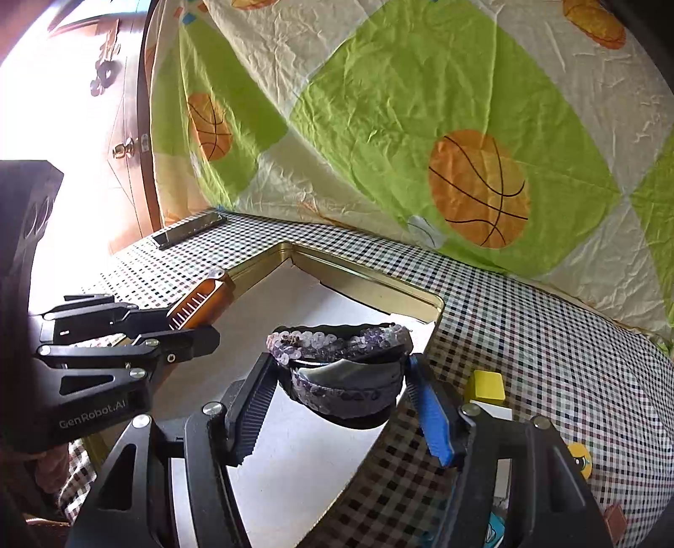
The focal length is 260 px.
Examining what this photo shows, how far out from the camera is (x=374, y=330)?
0.119 meters

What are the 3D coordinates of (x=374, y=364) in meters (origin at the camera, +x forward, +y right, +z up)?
(0.095, 0.013, -0.028)

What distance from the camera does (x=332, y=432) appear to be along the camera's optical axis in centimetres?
16.4

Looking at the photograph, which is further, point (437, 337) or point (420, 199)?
point (420, 199)

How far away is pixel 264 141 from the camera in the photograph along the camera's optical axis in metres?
0.397

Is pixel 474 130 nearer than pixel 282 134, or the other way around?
pixel 474 130

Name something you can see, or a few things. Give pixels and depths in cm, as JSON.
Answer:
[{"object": "yellow block", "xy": [486, 386], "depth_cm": 17.4}]

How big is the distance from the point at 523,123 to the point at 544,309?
0.263 m

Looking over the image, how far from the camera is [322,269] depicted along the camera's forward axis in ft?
0.968

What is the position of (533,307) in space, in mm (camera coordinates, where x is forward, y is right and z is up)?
(298, 280, -24)

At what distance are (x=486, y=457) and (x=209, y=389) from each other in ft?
0.649

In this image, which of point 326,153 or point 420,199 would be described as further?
point 326,153

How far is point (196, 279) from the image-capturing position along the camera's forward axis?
314 mm

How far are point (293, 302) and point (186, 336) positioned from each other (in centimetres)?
15.4

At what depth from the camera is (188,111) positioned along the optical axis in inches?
15.61

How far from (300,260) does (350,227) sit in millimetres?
173

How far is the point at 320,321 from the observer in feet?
0.840

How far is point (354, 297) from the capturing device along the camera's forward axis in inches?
11.23
